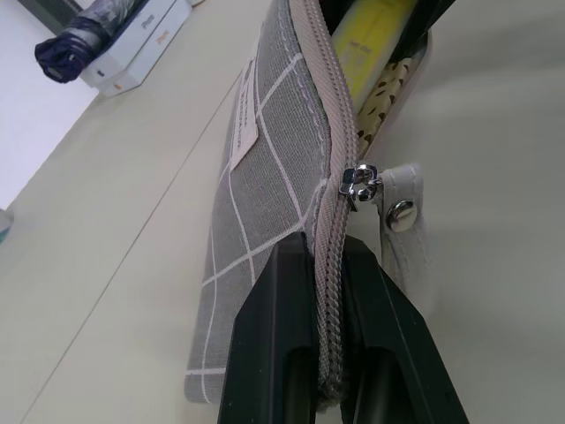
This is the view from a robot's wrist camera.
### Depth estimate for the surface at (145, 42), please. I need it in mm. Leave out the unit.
508

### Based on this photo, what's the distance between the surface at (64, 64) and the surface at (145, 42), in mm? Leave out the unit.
115

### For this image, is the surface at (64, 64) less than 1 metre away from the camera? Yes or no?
Yes.

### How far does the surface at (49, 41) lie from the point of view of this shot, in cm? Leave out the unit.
45

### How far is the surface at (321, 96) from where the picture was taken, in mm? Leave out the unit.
87

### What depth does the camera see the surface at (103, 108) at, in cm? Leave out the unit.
53

